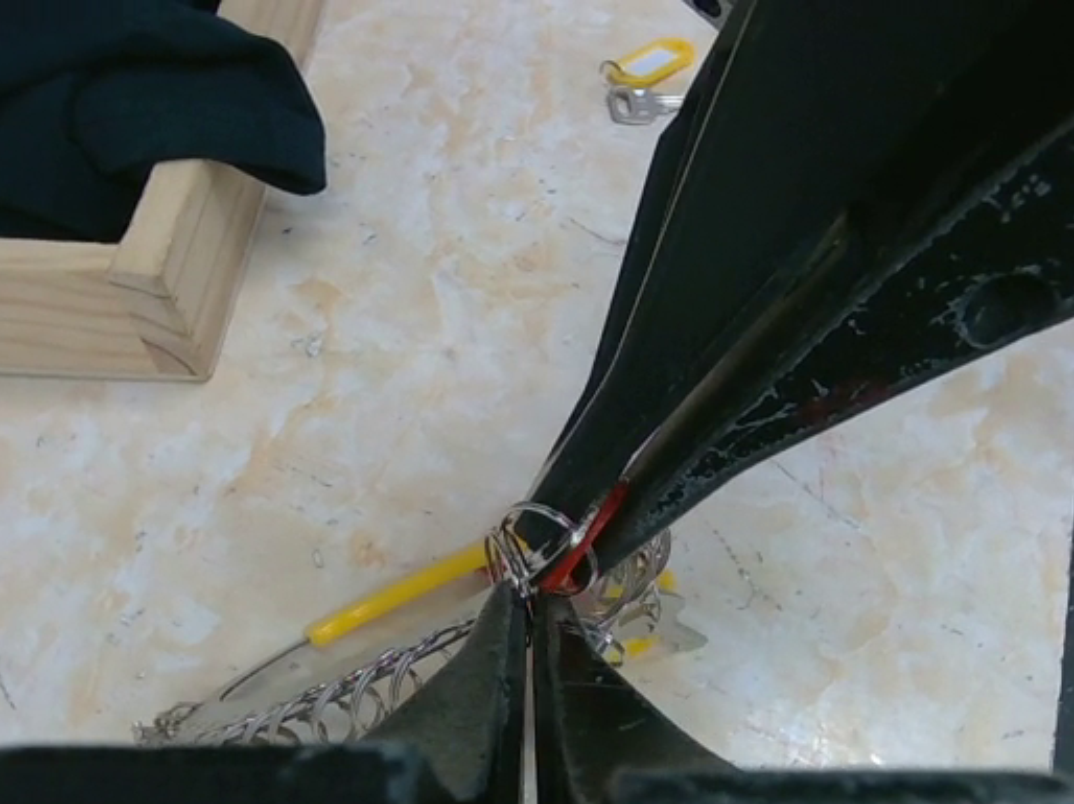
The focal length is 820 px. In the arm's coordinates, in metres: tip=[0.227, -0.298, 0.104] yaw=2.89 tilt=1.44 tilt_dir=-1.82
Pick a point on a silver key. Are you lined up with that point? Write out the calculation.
Silver key: at (632, 105)
Spot straight below the gripper: (534, 607)
Gap right in the image ≈ 0.041 m
Gap up in the image ≈ 0.284 m
Image right, in the arm's axes = (cos(yaw), sin(yaw)) = (cos(2.89), sin(2.89)) = (-0.969, 0.249)
Image up, in the arm's axes = (-sin(yaw), cos(yaw)) = (-0.249, -0.969)
Move = gap right * image right + gap up * image up = 0.041 * (-0.969, 0.249) + 0.284 * (-0.249, -0.969) = (-0.110, -0.265) m
Target = tip + move = (0.227, -0.298) + (-0.110, -0.265) = (0.117, -0.563) m
Distance to move = sqrt((-0.110)^2 + (-0.265)^2) = 0.287 m
Lined up (within 0.02 m)? 0.287 >= 0.02, so no
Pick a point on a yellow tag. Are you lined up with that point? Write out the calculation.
Yellow tag: at (665, 57)
Spot straight below the gripper: (534, 607)
Gap right in the image ≈ 0.058 m
Gap up in the image ≈ 0.318 m
Image right, in the arm's axes = (cos(yaw), sin(yaw)) = (cos(2.89), sin(2.89)) = (-0.969, 0.249)
Image up, in the arm's axes = (-sin(yaw), cos(yaw)) = (-0.249, -0.969)
Move = gap right * image right + gap up * image up = 0.058 * (-0.969, 0.249) + 0.318 * (-0.249, -0.969) = (-0.135, -0.294) m
Target = tip + move = (0.227, -0.298) + (-0.135, -0.294) = (0.092, -0.592) m
Distance to move = sqrt((-0.135)^2 + (-0.294)^2) = 0.324 m
Lined up (within 0.02 m)? 0.324 >= 0.02, so no
